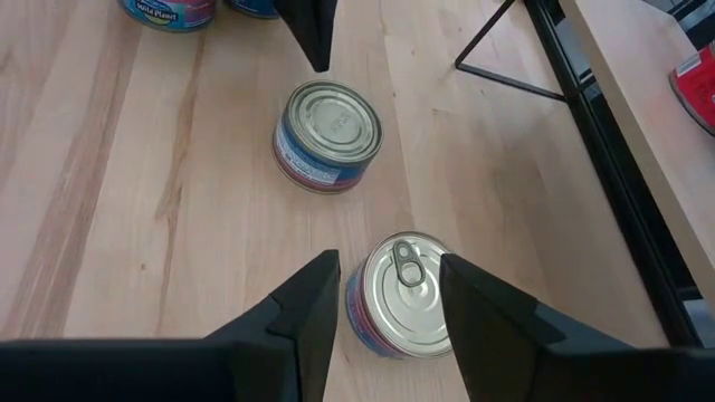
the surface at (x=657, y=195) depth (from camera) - 23.4 centimetres
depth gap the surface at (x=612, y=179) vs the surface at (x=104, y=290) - 25.5 centimetres
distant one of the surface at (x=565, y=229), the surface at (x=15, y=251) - the surface at (x=565, y=229)
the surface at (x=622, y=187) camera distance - 45.3 centimetres
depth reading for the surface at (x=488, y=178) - 38.8 centimetres
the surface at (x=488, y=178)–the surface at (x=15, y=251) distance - 38.6 centimetres
